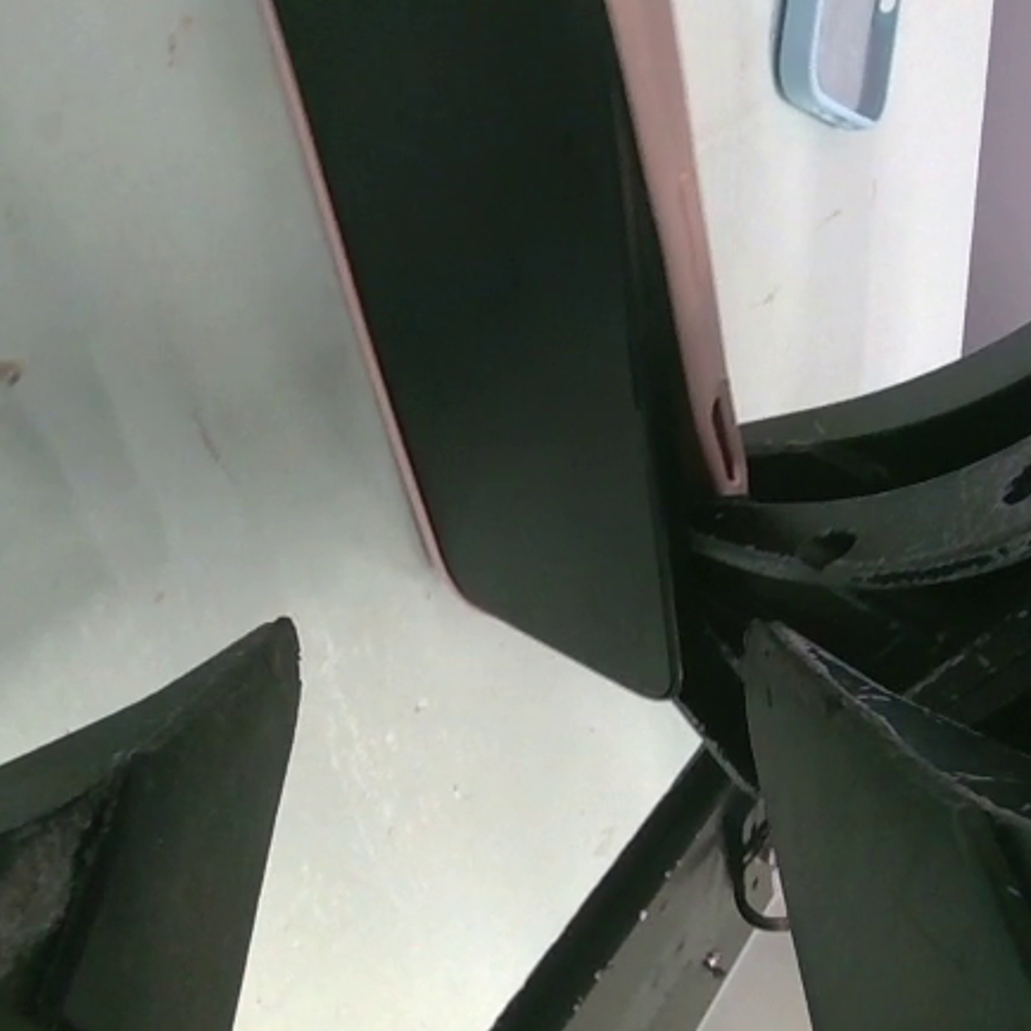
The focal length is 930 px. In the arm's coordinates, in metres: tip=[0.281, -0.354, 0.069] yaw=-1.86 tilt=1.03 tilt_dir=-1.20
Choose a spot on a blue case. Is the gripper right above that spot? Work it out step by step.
Blue case: at (842, 8)
Where the gripper would land: (281, 564)
Gap right in the image ≈ 0.246 m
Gap up in the image ≈ 0.133 m
Image right, in the arm's axes = (cos(yaw), sin(yaw)) = (cos(-1.86), sin(-1.86)) = (-0.285, -0.958)
Image up, in the arm's axes = (-sin(yaw), cos(yaw)) = (0.958, -0.285)
Move = gap right × image right + gap up × image up = 0.246 × (-0.285, -0.958) + 0.133 × (0.958, -0.285) = (0.057, -0.274) m
New position = tip + move = (0.281, -0.354) + (0.057, -0.274) = (0.338, -0.628) m
Distance to move = √(0.057² + (-0.274)²) = 0.280 m
Lined up (within 0.02 m)? 0.280 ≥ 0.02, so no
